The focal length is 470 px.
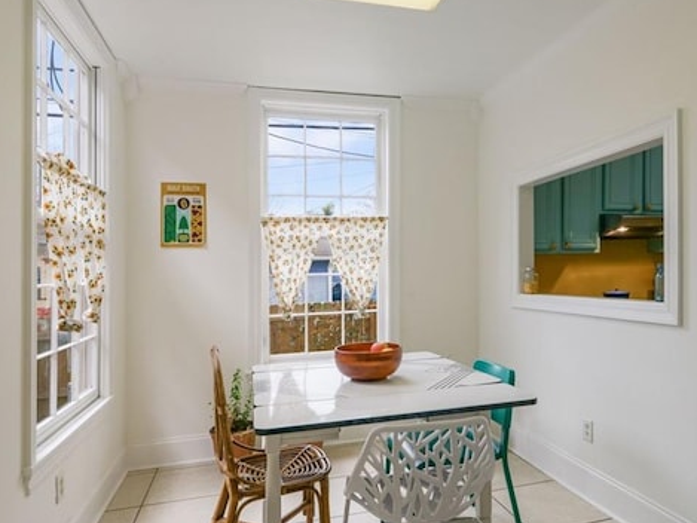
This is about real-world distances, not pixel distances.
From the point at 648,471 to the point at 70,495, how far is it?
2.66 m

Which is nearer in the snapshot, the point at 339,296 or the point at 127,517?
the point at 127,517

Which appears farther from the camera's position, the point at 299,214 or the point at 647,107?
the point at 299,214

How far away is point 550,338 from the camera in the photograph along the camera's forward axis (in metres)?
2.79

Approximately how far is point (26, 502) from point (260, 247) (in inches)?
77.4

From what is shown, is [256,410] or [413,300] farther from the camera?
[413,300]

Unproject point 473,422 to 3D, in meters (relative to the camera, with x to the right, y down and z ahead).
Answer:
(0.41, 0.52, 1.47)

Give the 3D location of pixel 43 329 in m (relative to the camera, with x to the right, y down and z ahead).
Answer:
(-1.32, 0.30, 2.17)

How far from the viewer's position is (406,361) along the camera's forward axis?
7.96 ft

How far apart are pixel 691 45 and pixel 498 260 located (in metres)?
1.78

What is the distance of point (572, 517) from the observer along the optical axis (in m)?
2.28

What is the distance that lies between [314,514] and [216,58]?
266cm

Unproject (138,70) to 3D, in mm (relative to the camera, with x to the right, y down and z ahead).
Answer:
(-1334, -1226, 3182)

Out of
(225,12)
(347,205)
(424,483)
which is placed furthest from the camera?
(347,205)

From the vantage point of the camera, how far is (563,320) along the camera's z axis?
2.67m

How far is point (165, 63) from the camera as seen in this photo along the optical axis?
10.1ft

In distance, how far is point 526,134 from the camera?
3.03 meters

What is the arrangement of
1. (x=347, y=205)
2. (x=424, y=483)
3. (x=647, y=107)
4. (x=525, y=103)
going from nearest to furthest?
(x=424, y=483) < (x=647, y=107) < (x=525, y=103) < (x=347, y=205)

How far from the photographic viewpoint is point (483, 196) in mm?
3602

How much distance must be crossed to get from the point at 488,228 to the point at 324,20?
6.13 feet

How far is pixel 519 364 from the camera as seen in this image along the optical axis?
10.2ft

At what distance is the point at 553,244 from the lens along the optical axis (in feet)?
10.9

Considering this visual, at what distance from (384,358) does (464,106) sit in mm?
2459
